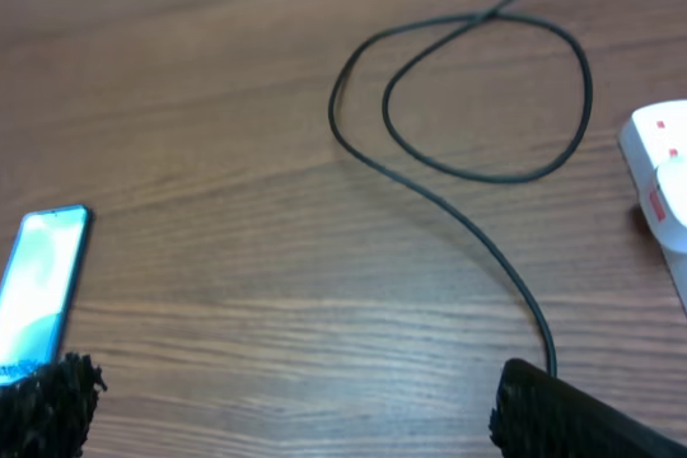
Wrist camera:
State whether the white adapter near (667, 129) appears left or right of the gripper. right
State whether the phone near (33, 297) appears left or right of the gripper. left
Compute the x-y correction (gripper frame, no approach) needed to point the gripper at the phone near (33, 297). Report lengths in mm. It's 228 millimetres left and 127 millimetres down in the gripper's frame.
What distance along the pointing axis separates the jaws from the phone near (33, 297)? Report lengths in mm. Around 219 millimetres forward.
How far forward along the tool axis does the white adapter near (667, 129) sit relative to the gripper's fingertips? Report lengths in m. 0.188 metres along the approach axis.
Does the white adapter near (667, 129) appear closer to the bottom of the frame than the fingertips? No.
